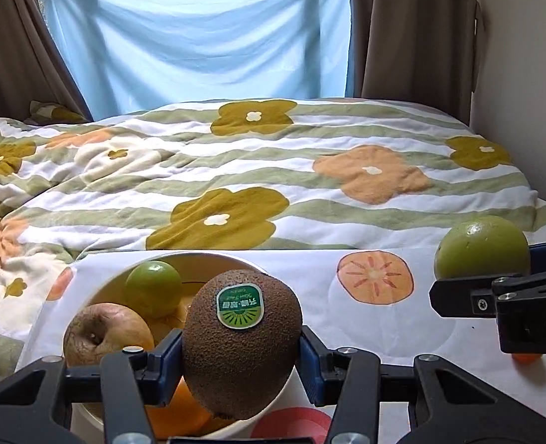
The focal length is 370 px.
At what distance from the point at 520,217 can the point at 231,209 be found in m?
0.658

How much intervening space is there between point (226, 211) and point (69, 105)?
3.804ft

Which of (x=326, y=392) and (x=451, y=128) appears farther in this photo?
(x=451, y=128)

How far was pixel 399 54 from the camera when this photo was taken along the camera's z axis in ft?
4.246

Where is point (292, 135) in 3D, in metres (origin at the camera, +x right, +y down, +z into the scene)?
(0.059, -0.250, 1.056)

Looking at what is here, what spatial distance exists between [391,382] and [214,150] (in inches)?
38.60

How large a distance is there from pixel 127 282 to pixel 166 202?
54.6 centimetres

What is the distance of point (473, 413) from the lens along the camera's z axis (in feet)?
0.202

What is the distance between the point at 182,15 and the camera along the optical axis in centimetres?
132.0

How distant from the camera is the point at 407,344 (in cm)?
30.1

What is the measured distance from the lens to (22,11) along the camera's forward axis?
3.552 feet

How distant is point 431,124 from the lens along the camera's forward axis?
113.8cm

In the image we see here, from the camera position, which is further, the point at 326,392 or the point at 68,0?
the point at 68,0

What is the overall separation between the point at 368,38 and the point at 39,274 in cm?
137.4

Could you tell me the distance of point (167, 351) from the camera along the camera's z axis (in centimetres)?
11.6

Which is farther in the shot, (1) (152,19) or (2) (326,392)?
(1) (152,19)

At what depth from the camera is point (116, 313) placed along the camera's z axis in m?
0.250

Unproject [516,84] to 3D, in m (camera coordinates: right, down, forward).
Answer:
(0.850, -0.489, 1.020)

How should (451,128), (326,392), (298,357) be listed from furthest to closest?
(451,128)
(298,357)
(326,392)

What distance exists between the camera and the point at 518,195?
75.7cm

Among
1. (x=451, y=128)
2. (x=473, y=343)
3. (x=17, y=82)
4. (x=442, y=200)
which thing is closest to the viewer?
(x=473, y=343)

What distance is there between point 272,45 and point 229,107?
0.433 meters

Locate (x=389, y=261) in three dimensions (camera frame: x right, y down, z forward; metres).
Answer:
(0.126, 0.041, 0.388)
